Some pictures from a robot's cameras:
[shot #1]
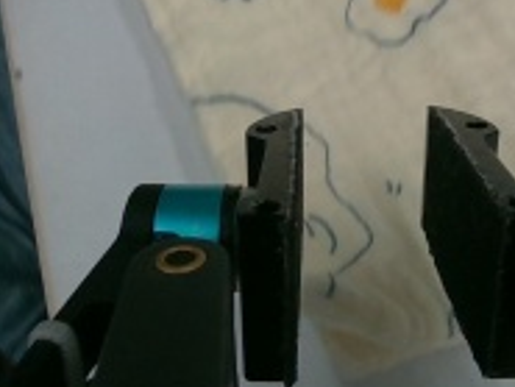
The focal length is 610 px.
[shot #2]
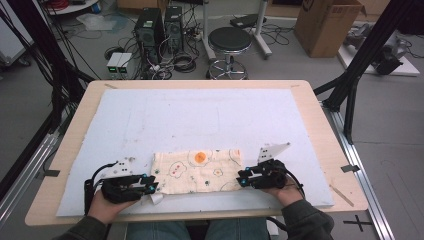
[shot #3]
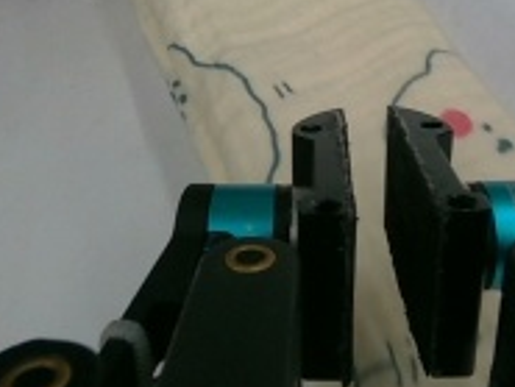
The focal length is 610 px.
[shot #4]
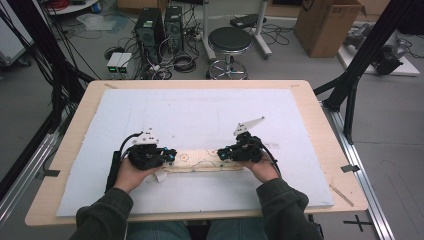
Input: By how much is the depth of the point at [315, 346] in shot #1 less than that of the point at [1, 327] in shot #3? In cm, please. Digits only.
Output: 5.5
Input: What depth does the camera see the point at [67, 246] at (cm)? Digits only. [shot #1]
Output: 16.1
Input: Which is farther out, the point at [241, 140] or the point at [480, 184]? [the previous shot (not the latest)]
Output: point at [241, 140]
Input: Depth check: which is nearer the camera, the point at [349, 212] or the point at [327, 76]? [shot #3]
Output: point at [349, 212]
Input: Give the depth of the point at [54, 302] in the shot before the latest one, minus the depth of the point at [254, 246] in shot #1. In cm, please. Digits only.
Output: 10.6
